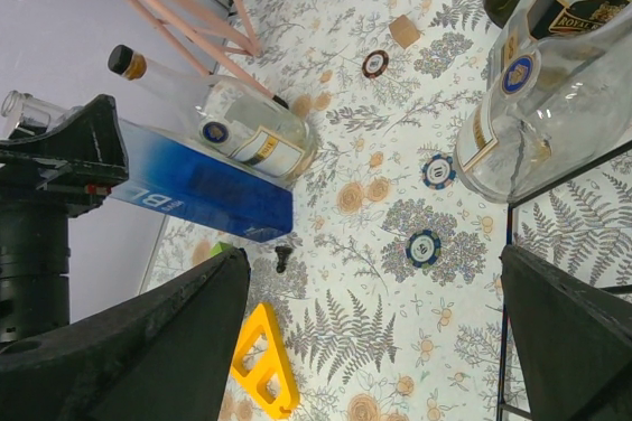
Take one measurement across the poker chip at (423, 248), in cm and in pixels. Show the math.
Actual span ≈ 3.9 cm
Edge pixels: (423, 230), (423, 268)
Span in the image = 268 - 230 = 38 px
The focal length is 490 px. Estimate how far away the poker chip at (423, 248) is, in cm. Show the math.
Depth = focal length · actual span / span in the image = 490 · 3.9 / 38 = 50.3 cm
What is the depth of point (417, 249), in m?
0.501
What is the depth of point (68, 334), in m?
0.082
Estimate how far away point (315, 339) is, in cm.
54.5
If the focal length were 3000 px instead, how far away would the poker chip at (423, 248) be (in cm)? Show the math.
Depth = focal length · actual span / span in the image = 3000 · 3.9 / 38 = 307.9 cm
